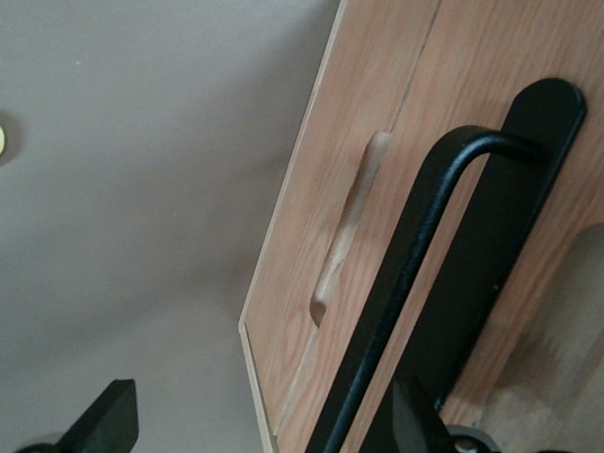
What distance is the spot at (309,87) from the camera at? -> 37.1cm
How far do you reckon the spot at (309,87) is from the spot at (454,234)? -> 24.0cm
How far is the spot at (435,88) from me, looking through this camera? -> 20.4cm
What's the straight distance from the spot at (92,282) over to the spot at (560,394)? -> 36.7cm
the spot at (273,206) further from lens than the spot at (435,257) -> Yes
Measure the straight-line distance from the spot at (435,257) to the spot at (435,88). -> 8.2cm
checking depth order, the spot at (560,394) or the spot at (454,234) nearer the camera? -> The spot at (560,394)
Camera-to-spot at (92,282) range? -> 38.4cm
